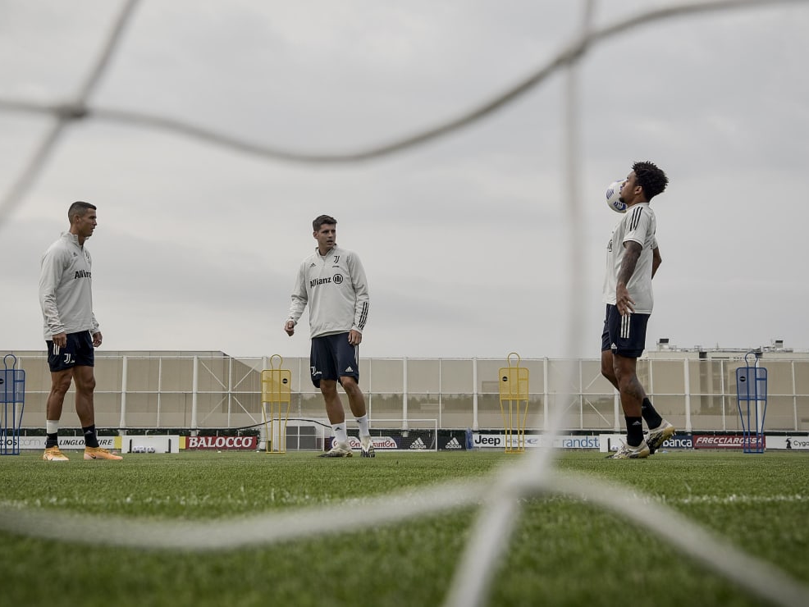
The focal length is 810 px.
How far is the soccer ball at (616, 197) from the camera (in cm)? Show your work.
Endpoints: (614, 181), (618, 213)
Real span ≈ 25.6 cm
Apparent span = sqrt((618 - 614)^2 + (213 - 181)^2) = 32 px
Distance from the camera = focal length * real span / apparent span = 810 * 25.6 / 32 = 648.0 cm
